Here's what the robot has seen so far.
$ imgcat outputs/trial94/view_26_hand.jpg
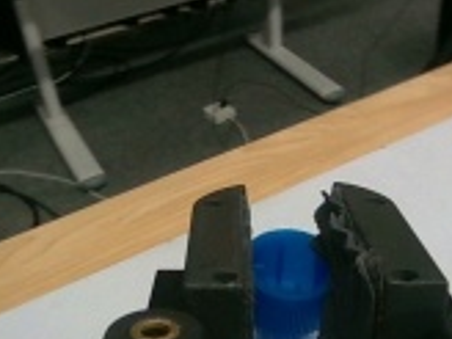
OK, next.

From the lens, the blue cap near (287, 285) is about 9 centimetres away.
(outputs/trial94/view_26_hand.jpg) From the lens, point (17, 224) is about 143 centimetres away.
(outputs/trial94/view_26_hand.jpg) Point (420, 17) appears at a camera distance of 218 centimetres.
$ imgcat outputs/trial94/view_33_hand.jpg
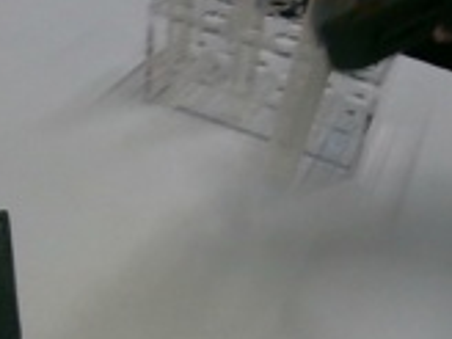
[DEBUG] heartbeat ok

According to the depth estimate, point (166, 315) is 29 centimetres from the camera.
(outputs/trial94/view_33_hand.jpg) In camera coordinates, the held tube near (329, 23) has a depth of 23 centimetres.
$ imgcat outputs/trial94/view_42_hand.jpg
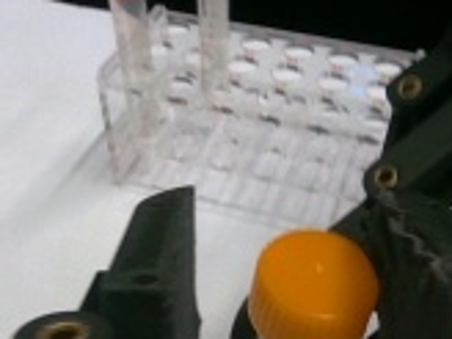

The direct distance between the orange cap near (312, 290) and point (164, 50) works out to 26 centimetres.
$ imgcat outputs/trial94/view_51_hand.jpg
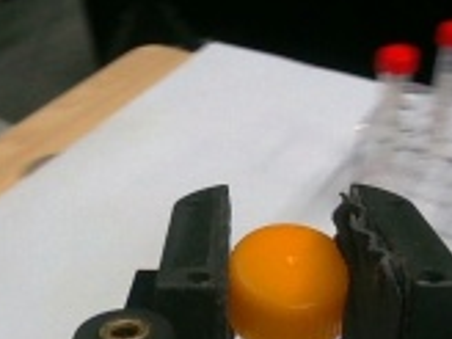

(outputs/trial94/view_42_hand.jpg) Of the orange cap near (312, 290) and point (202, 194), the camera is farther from point (202, 194).
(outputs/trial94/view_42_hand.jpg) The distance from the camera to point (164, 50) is 34 centimetres.
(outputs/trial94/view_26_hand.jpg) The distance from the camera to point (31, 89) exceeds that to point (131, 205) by 144 centimetres.
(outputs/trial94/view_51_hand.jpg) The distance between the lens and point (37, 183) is 50 centimetres.
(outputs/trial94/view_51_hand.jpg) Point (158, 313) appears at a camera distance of 7 centimetres.
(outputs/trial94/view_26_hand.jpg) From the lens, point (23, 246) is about 47 centimetres away.
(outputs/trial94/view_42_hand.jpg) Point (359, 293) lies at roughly 10 centimetres from the camera.
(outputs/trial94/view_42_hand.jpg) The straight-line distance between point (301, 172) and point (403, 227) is 25 centimetres.
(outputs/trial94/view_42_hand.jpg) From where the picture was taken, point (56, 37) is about 48 centimetres away.
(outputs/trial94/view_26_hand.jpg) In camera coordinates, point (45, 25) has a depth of 168 centimetres.
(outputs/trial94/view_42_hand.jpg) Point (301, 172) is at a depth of 34 centimetres.
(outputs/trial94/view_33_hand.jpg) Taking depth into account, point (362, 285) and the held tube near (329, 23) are 15 centimetres apart.
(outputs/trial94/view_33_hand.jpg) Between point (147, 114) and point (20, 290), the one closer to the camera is point (20, 290).
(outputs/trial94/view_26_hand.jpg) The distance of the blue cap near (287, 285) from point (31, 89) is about 197 centimetres.
